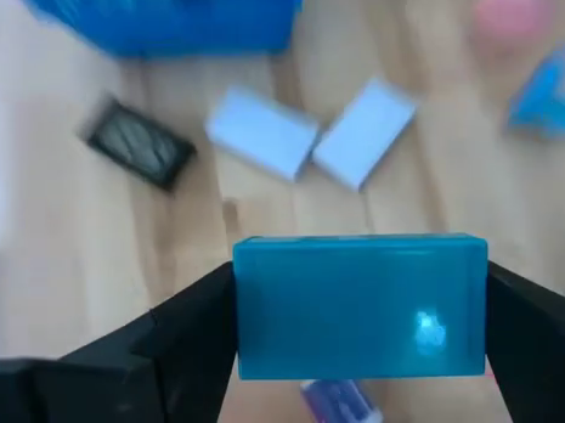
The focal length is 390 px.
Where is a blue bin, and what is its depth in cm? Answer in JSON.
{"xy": [142, 21], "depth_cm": 22.7}
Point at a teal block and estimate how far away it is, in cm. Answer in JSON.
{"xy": [361, 305], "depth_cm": 9.2}
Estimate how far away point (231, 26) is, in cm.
23.6
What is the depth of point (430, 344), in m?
0.092
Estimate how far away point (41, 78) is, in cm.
26.5
